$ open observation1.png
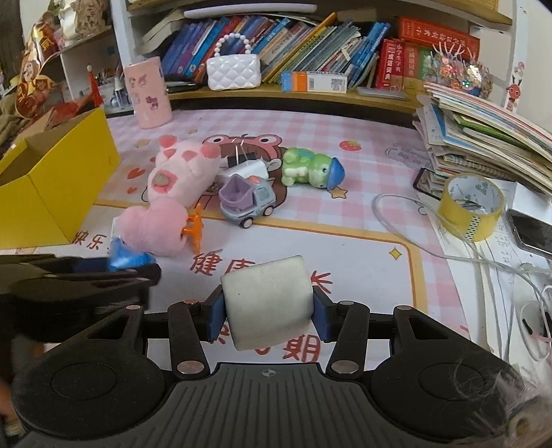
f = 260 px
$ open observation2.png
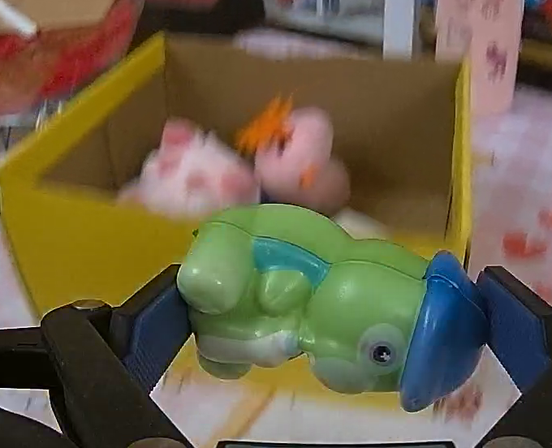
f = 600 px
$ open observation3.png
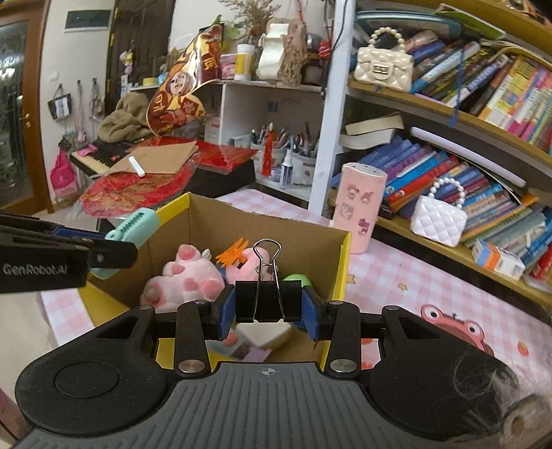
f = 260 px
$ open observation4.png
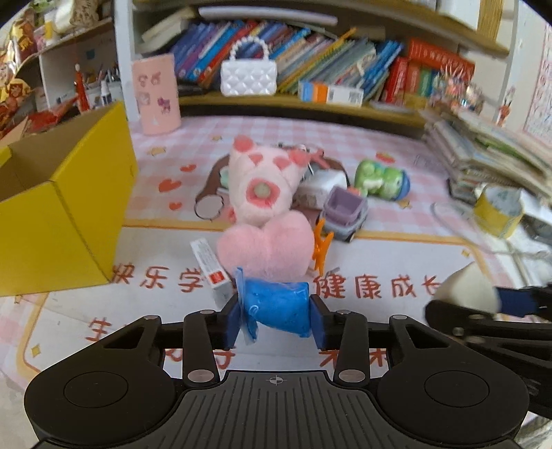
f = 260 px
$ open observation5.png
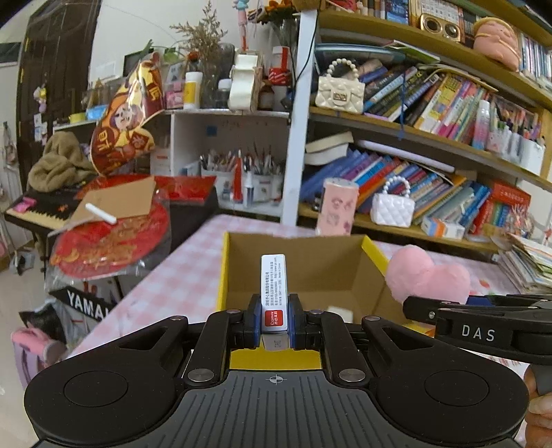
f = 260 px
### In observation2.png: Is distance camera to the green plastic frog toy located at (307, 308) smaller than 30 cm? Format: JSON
{"value": true}

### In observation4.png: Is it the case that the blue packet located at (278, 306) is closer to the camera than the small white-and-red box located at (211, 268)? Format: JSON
{"value": true}

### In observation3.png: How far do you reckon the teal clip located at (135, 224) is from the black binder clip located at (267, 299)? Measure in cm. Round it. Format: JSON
{"value_cm": 11}

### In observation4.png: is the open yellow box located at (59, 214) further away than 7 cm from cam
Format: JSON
{"value": true}

